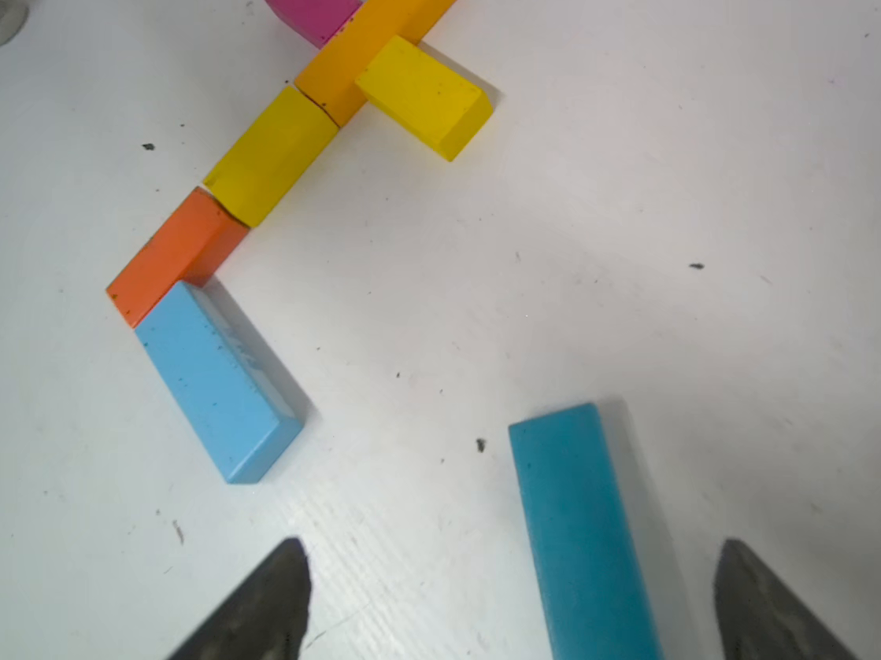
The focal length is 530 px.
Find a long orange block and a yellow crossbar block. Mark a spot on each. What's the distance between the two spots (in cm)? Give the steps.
Long orange block: at (199, 236), depth ≈ 23.8 cm
Yellow crossbar block: at (409, 85), depth ≈ 23.7 cm
Gap in the image plane ≈ 11.4 cm
Depth gap = 23.8 − 23.7 = 0.1 cm
Straight-line distance = √(gap in the image plane² + depth gap²) = √(11.4² + 0.1²) = 11.4 cm
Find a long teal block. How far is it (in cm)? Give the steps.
Position in the image: (603, 639)
Opposite edges: (541, 597), (640, 571)
Apparent span = √((640 − 541)² + (597 − 571)²) = 102 px
True span ≈ 3.0 cm
Distance = focal length × true span / apparent span = 530 × 3.0 / 102 = 15.6 cm
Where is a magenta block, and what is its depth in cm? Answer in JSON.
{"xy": [309, 3], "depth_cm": 27.7}
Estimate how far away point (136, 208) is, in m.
0.28
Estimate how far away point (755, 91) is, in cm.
20.6
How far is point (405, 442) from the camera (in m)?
0.19
